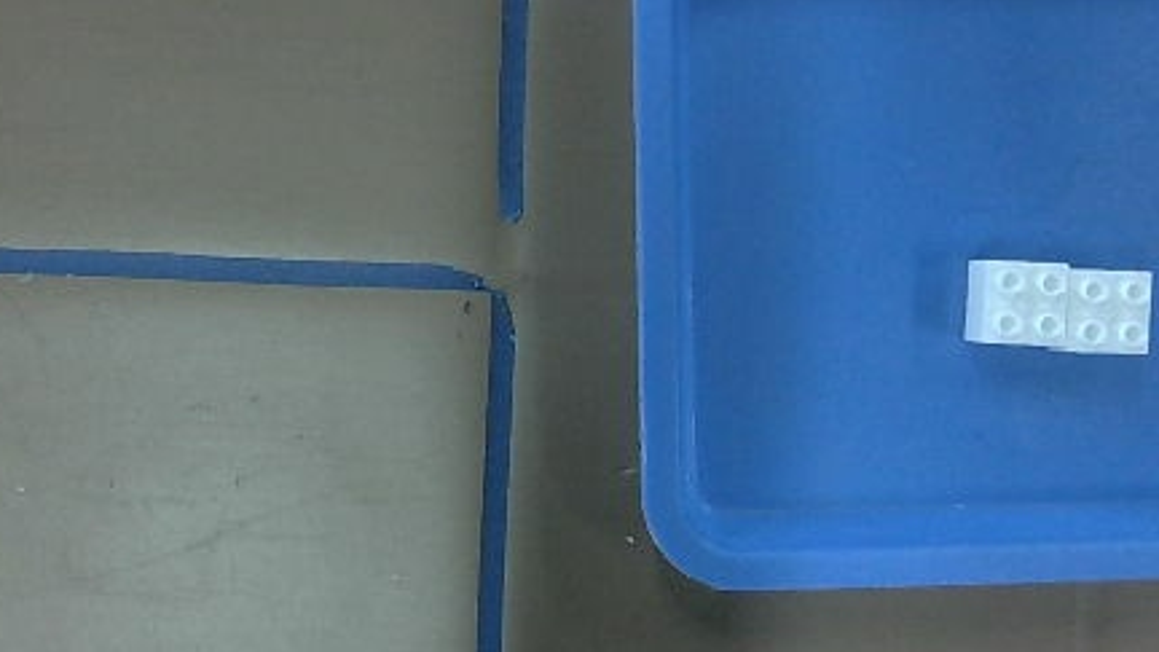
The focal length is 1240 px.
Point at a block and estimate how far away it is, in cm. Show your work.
Location: (1015, 301)
Edge pixels: (965, 300), (1067, 305)
Apparent size = sqrt((1067 - 965)^2 + (305 - 300)^2) = 102 px
Physical size ≈ 3.7 cm
Distance from the camera = focal length * physical size / apparent size = 1240 * 3.7 / 102 = 45.0 cm
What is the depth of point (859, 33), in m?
0.489
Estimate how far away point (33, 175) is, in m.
0.484
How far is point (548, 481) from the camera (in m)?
0.494
